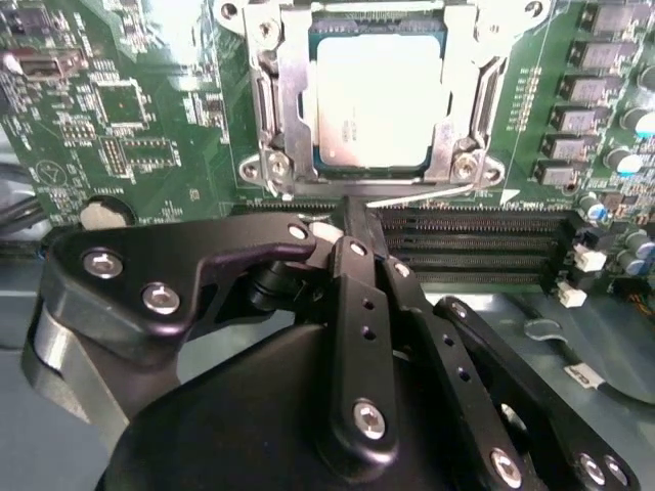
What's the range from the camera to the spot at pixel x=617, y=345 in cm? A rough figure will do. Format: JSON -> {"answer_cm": 17}
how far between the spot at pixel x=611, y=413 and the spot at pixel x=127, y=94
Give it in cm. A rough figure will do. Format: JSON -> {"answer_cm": 22}
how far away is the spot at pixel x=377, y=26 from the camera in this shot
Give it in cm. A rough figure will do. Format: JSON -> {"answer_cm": 12}
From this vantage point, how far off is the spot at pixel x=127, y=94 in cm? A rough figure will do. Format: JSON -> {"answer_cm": 15}
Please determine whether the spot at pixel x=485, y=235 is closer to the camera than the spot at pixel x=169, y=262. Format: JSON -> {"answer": false}
